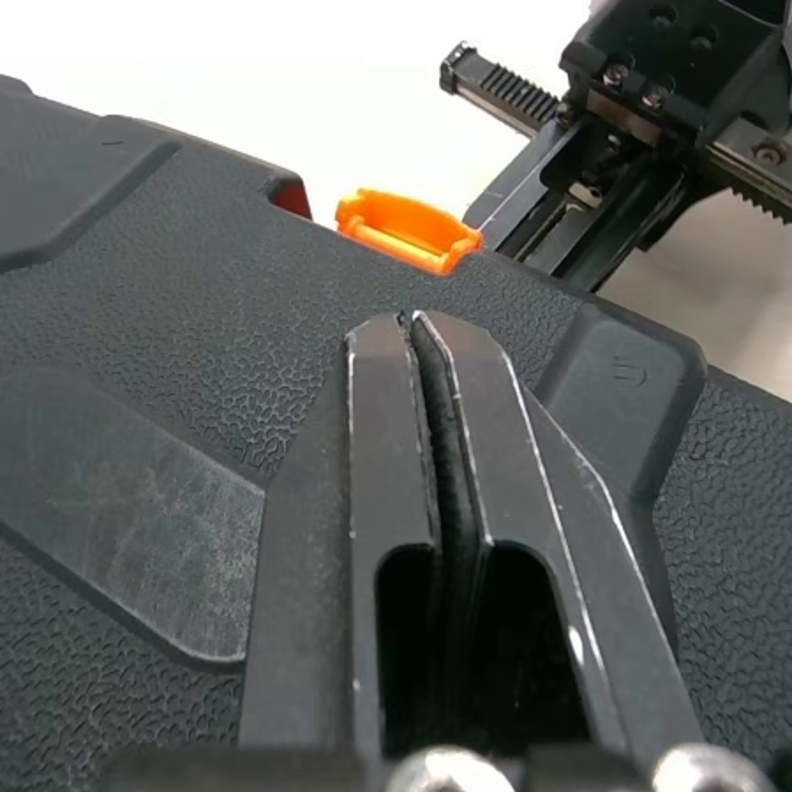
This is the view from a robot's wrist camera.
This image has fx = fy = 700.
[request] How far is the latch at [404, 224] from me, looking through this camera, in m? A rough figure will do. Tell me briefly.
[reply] The estimated depth of the latch at [404, 224] from the camera is 0.14 m.
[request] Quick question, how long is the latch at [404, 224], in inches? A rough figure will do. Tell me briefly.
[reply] Tip to tip, the latch at [404, 224] measures about 1 in.
